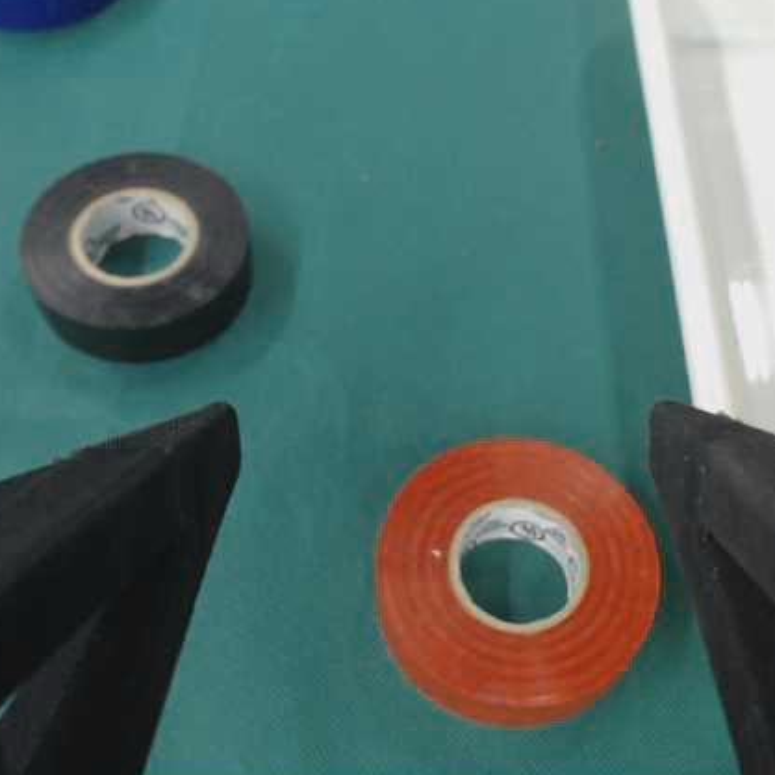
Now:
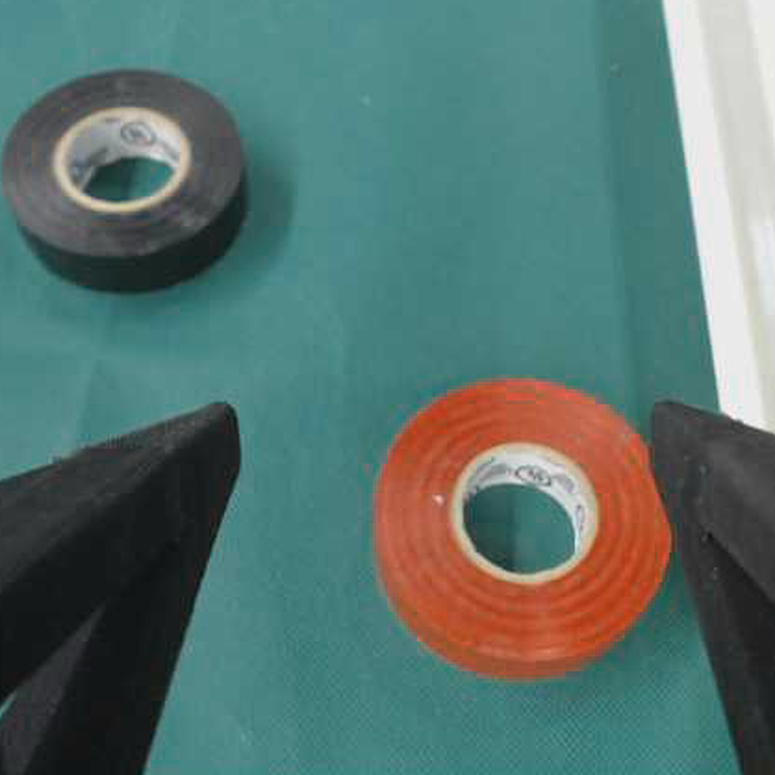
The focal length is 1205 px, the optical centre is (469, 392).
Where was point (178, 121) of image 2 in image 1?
[187, 200]
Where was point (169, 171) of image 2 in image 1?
[179, 247]
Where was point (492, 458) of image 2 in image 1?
[488, 514]
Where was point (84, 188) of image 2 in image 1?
[98, 263]
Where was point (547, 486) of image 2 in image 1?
[541, 540]
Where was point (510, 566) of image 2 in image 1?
[506, 616]
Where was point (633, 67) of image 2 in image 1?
[617, 143]
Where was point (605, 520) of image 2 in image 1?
[596, 570]
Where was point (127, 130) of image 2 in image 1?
[138, 209]
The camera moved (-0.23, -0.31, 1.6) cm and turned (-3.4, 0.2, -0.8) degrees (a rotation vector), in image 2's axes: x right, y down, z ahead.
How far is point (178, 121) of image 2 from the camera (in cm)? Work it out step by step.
Match in image 1: (187, 200)
Lens distortion: small
With the camera's turn undone = (187, 200) rotated by (3.4, -0.2, 0.8) degrees = (183, 122)
Disparity in x = 183 - 178 = 5 px, too small to triangulate
Depth by eye ≈ 34.1 cm
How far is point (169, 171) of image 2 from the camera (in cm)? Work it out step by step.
Match in image 1: (179, 247)
Lens distortion: small
With the camera's turn undone = (179, 247) rotated by (3.4, -0.2, 0.8) degrees = (174, 170)
Disparity in x = 174 - 169 = 5 px, too small to triangulate
Depth by eye ≈ 35.5 cm
